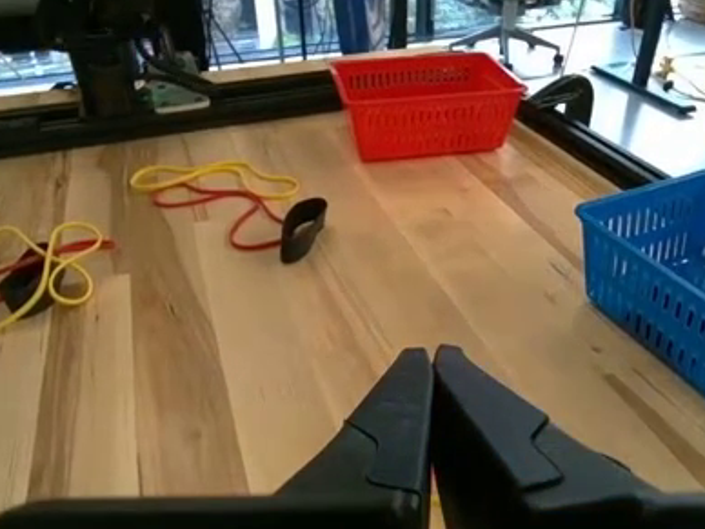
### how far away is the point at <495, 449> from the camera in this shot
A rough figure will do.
I'd estimate 7 centimetres.

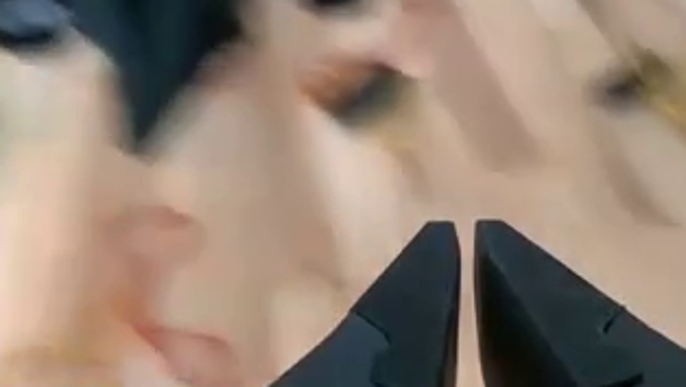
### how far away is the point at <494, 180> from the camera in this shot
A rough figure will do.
I'd estimate 43 centimetres.

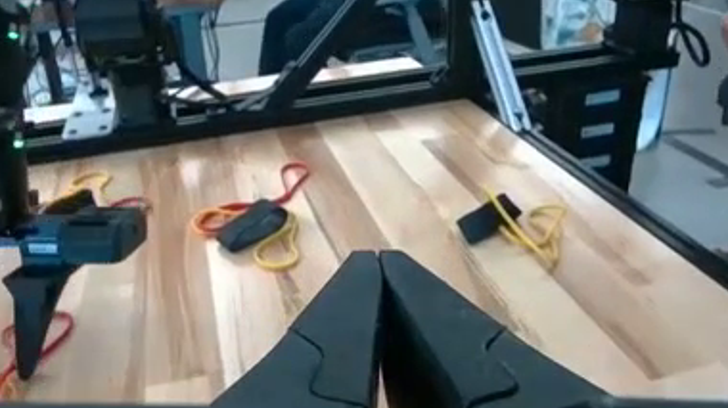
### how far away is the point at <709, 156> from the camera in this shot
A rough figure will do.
I'd estimate 237 centimetres.

